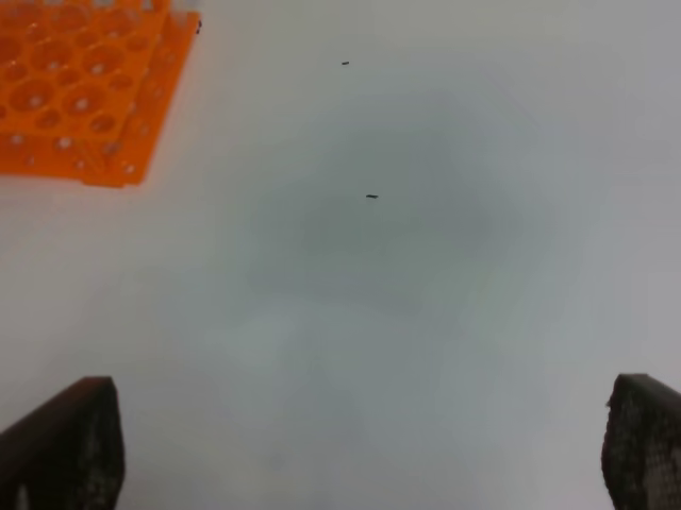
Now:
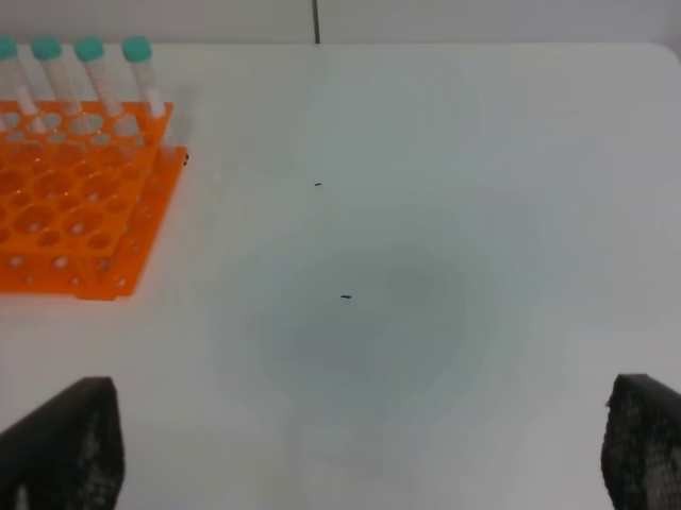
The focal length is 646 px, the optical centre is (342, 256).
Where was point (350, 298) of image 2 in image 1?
[375, 198]
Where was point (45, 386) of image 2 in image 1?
[52, 277]
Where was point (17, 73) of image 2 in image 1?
out of view
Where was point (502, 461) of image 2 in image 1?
[528, 383]
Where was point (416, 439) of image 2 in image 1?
[438, 354]
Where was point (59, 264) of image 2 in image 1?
[62, 144]
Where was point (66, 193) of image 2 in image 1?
[66, 66]
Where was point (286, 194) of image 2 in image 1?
[310, 74]
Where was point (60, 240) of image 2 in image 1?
[60, 121]
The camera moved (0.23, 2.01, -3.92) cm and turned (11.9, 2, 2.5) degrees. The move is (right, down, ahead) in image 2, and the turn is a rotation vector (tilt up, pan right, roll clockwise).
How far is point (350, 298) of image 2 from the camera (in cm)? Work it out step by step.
Match in image 1: (375, 198)
Lens distortion: small
Corrected for the turn = (375, 198) rotated by (-11.9, -2, -2.5) degrees = (353, 332)
Parallax in y = 332 - 298 = 34 px
Pixels from centre = 332 - 256 = 76 px
Depth = (focal length * move down - pixels from centre * move ahead) / parallax = (646 * 2.01 - 76 * (-3.92)) / 34 = (1298.46 - (-297.92)) / 34 = 1596.38 / 34 = 47.0 cm
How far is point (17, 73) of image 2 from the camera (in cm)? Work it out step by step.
Match in image 1: out of view, so can't triangulate
Estimated depth ≈ 50.0 cm
